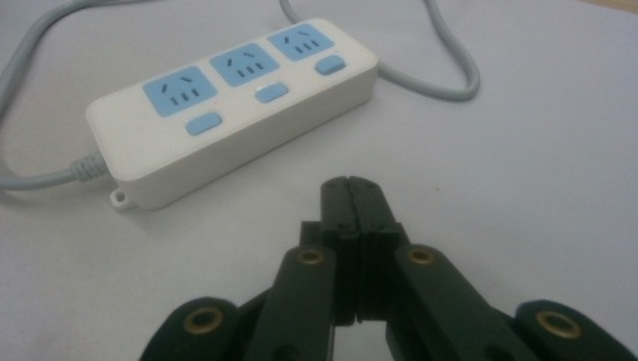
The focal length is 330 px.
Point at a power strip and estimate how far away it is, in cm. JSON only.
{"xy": [196, 121], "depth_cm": 17.4}
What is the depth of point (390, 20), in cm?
28.7
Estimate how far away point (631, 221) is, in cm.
17.5
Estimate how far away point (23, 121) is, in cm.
21.5
